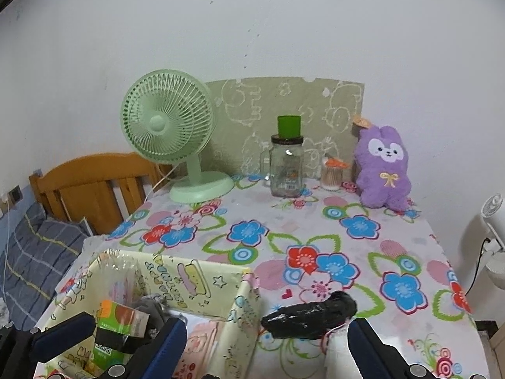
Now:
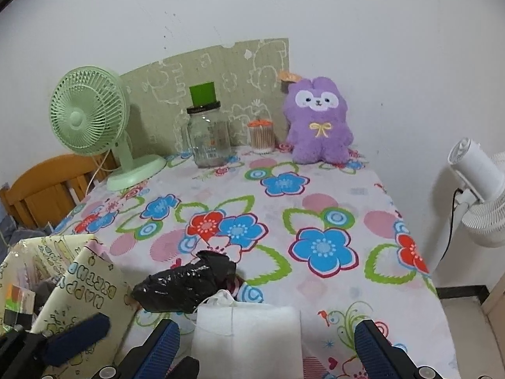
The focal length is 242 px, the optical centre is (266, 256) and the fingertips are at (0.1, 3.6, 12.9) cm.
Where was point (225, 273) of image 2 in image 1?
[353, 309]
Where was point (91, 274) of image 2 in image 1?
[249, 306]
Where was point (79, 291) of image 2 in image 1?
[243, 324]
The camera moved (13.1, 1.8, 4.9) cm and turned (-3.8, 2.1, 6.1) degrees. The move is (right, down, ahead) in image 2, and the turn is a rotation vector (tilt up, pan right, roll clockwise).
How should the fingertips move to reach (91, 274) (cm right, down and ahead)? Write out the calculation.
Match in image 1: (249, 306)
Lens distortion: too large to triangulate
Estimated depth ≈ 16.8 cm
Right of the camera ≈ -15.1 cm
Down from the camera ≈ 1.5 cm
From the fingertips = (right, down, depth) − fingertips = (-15.1, 1.5, 16.8) − (0.1, 3.6, 12.9) = (-15.2, -2.1, 3.9) cm
Between the fingers? no
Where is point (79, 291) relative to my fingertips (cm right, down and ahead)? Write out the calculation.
Match in image 1: (243, 324)
Lens distortion: too large to triangulate
Estimated depth ≈ 15.3 cm
Right of the camera ≈ -15.4 cm
Down from the camera ≈ 2.9 cm
From the fingertips = (right, down, depth) − fingertips = (-15.4, 2.9, 15.3) − (0.1, 3.6, 12.9) = (-15.5, -0.7, 2.4) cm
Between the fingers? no
